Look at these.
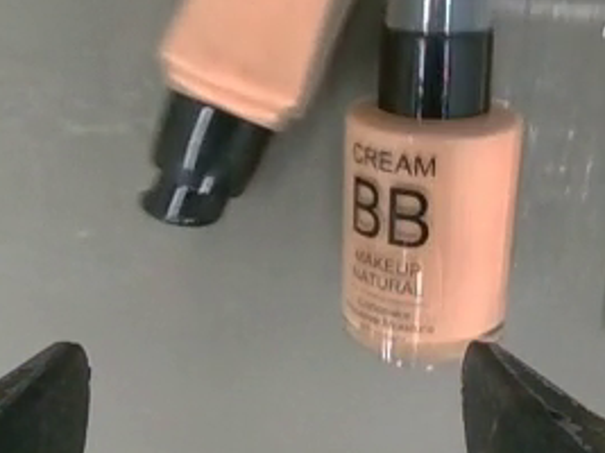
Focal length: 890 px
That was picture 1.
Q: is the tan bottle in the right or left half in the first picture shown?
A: right
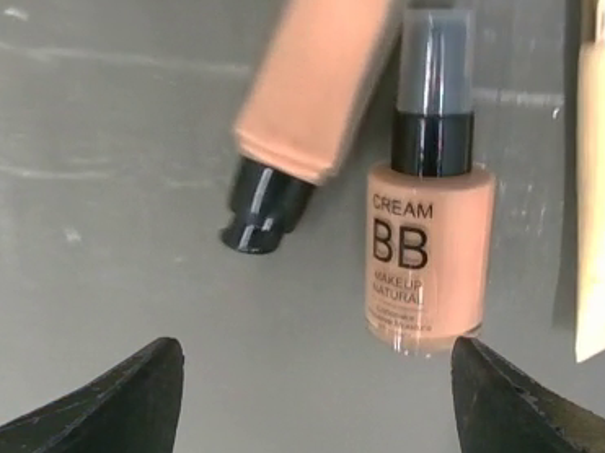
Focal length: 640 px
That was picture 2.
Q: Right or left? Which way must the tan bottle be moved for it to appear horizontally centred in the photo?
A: left
